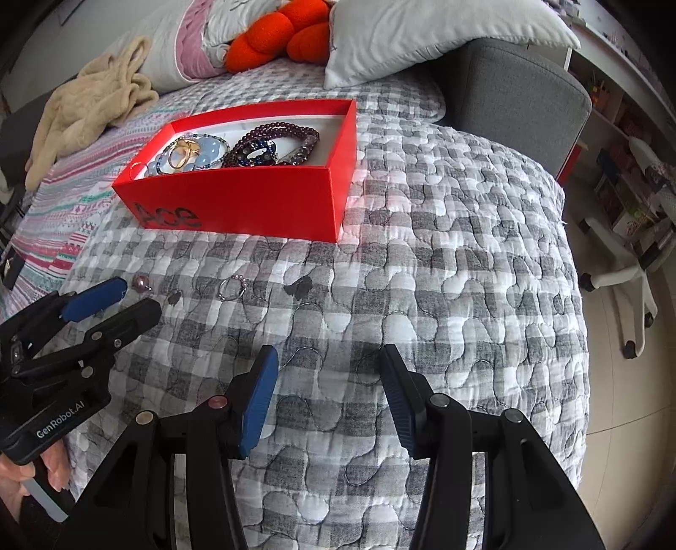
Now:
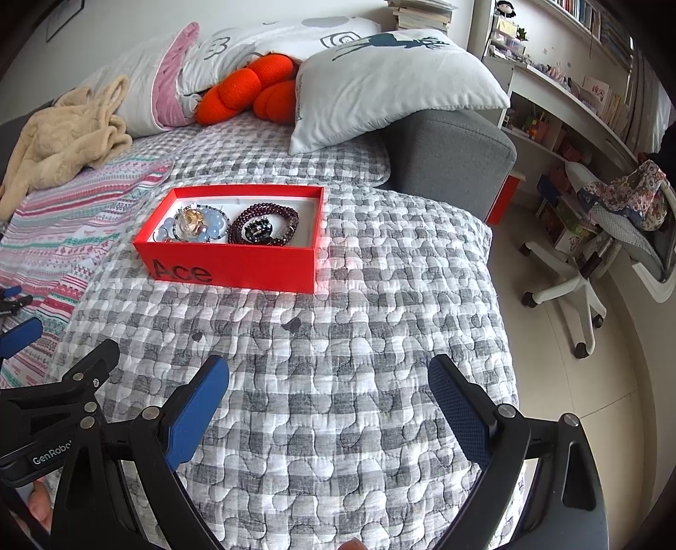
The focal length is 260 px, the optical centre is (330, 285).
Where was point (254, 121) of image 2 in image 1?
[288, 64]
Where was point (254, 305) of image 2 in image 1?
[250, 256]
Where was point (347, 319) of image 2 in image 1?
[383, 283]
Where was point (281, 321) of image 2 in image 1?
[284, 281]
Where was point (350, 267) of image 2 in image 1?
[392, 208]
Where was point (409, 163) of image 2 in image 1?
[468, 96]
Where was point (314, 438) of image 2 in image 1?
[307, 466]
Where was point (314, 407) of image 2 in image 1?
[313, 420]
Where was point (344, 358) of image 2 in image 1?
[371, 345]
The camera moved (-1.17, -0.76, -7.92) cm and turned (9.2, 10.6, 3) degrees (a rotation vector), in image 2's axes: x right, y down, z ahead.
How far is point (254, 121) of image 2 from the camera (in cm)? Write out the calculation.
Same point in image 1: (288, 64)
Lens distortion: too large to triangulate
Depth ≈ 62.1 cm
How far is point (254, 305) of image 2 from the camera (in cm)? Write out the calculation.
Same point in image 1: (250, 256)
Lens distortion: small
With the camera's turn undone = (250, 256) rotated by (-9.2, -10.6, -3) degrees = (193, 303)
Disparity in x = 193 - 254 = -61 px
Pixels from centre = 193 - 330 = -137 px
Depth = (focal length × move right - pixels from centre × move ahead) / disparity = (260 × (-1.17) - (-137) × (-7.92)) / (-61) = (-304.2 - 1085.04) / (-61) = -1389.24 / (-61) = 22.8 cm
